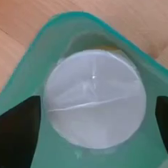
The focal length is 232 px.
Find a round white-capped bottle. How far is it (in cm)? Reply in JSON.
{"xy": [96, 101], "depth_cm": 10.0}
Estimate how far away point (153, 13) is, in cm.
15.6
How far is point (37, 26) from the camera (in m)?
0.17
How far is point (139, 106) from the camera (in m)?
0.10
